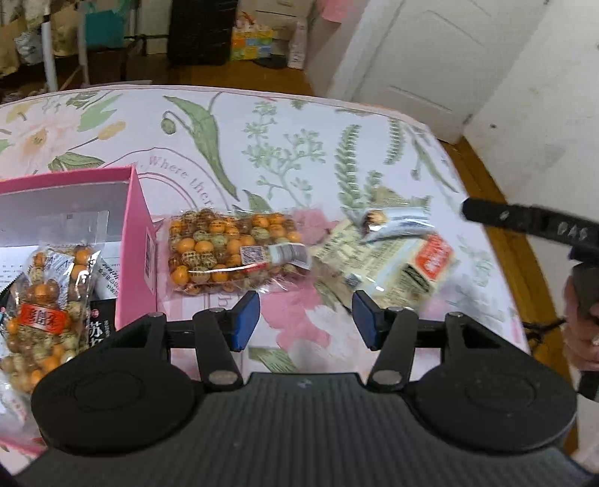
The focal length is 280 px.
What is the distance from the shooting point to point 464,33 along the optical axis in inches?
37.52

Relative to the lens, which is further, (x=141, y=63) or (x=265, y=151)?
(x=141, y=63)

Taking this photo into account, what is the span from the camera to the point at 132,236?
0.162m

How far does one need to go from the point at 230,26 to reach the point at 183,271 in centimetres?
147.7

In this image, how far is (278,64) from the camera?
1483 mm

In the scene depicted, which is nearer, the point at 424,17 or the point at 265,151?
the point at 265,151

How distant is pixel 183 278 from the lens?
0.744ft

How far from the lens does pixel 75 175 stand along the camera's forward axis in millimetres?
159

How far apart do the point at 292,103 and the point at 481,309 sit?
46.8 centimetres

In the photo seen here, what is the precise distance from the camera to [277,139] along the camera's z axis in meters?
0.401

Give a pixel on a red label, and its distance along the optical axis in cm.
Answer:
(434,256), 30.4 cm

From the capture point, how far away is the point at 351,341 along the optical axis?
0.267m

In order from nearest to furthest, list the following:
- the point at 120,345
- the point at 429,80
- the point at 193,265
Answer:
the point at 120,345
the point at 193,265
the point at 429,80

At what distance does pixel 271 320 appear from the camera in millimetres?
256

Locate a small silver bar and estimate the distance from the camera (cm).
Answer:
[397, 221], 28.7 cm

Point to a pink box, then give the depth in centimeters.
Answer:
(139,240), 17.8 centimeters

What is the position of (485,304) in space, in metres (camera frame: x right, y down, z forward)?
(0.273, 0.106, 0.345)

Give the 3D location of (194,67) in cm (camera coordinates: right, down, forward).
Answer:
(-59.5, -90.4, 125.1)

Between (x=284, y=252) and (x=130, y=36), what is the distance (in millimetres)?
1596

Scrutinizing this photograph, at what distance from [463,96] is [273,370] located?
171.8cm
